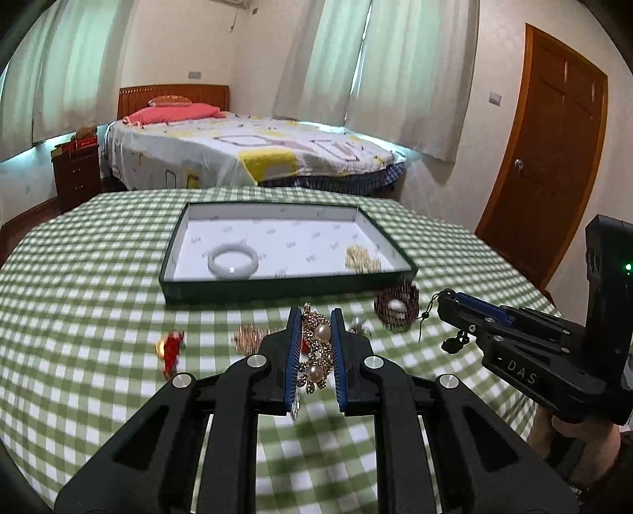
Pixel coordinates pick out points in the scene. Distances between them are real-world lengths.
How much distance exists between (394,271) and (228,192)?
0.417 m

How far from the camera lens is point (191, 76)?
72.51 inches

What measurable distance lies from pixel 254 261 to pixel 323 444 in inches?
9.14

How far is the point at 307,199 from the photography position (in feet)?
1.996

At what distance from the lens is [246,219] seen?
0.416 meters

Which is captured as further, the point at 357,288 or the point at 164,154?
the point at 164,154

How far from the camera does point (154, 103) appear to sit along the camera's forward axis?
1510mm

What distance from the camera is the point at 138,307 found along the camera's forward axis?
8.41 inches

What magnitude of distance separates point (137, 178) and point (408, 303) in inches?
54.32

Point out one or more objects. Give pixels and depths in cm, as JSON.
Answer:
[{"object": "gold brooch", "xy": [315, 348], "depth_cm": 12.1}]

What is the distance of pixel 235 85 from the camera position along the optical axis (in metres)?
2.234

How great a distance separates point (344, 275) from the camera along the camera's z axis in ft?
0.913

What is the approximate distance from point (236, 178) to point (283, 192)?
13.0 cm

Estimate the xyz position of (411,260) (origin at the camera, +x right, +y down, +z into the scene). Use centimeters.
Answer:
(13.7, 0.7, 33.4)

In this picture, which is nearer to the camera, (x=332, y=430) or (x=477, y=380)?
(x=332, y=430)

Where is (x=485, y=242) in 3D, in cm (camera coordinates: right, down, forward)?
(128.2, -9.9, 152.6)

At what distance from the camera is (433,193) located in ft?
5.294

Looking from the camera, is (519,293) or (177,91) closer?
(519,293)
